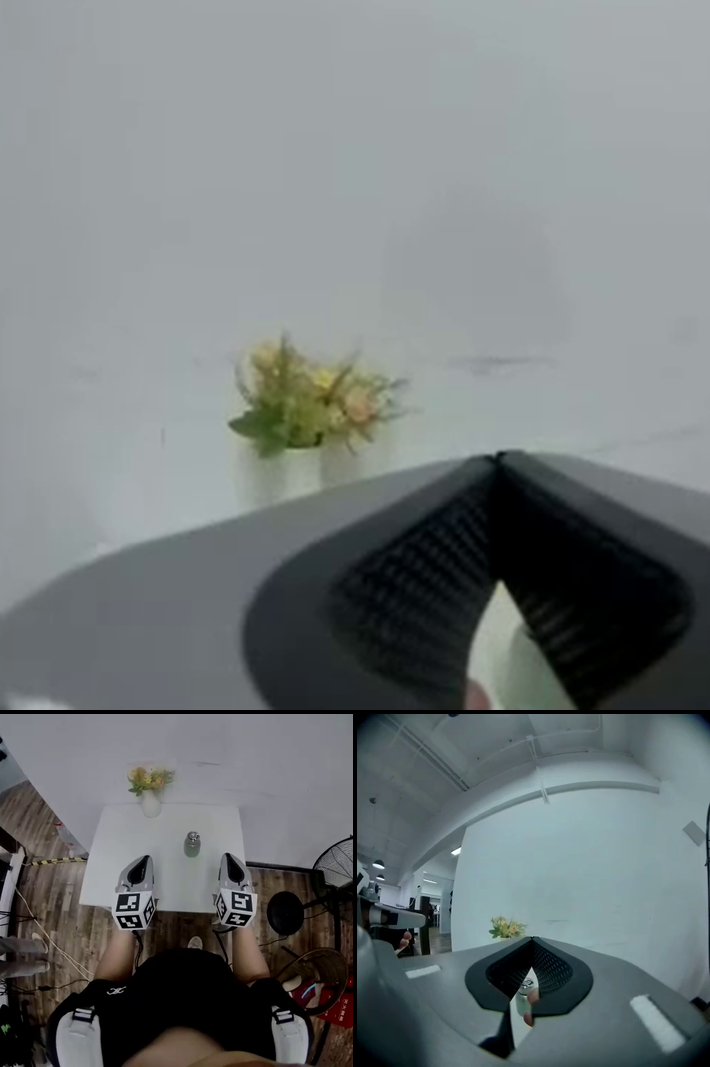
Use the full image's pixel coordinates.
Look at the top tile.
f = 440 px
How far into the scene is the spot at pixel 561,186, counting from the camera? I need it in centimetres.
59.0 cm
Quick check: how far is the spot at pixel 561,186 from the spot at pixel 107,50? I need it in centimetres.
74.2 cm
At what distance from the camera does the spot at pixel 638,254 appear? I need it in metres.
0.601 m
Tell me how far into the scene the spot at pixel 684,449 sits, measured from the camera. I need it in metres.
0.641 m
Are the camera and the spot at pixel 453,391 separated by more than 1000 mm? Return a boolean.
false
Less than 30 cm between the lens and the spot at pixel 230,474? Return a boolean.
false
